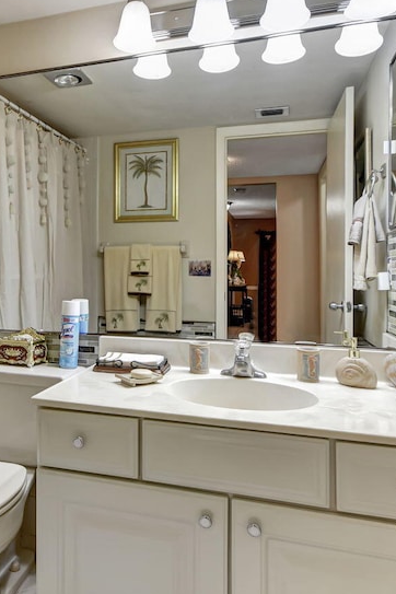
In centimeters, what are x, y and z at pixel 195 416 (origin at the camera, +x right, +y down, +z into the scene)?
(-1, 29, 106)

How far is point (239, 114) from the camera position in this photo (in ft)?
5.01

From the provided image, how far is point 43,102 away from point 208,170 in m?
0.75

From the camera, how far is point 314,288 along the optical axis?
1522mm

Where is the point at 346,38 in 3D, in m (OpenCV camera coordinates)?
(0.47, -0.83, 1.44)

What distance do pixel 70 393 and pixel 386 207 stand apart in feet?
3.82

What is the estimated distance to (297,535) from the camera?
3.43 feet

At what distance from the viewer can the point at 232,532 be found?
42.5 inches

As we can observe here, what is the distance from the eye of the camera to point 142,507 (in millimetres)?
1117

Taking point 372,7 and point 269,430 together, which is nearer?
point 269,430

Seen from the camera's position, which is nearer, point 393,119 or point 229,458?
point 229,458

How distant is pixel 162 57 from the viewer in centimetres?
153

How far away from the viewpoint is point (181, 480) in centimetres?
110

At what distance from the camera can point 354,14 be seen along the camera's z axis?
4.53 feet

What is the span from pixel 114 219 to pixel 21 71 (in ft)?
2.39

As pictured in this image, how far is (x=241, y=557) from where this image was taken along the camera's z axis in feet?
3.53

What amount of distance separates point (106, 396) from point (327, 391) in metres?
0.66

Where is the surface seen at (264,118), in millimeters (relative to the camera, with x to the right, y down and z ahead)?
(219, -612, 1508)

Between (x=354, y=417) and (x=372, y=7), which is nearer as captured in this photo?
(x=354, y=417)

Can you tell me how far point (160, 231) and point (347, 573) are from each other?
1.14 m

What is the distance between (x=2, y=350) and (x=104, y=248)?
57 centimetres
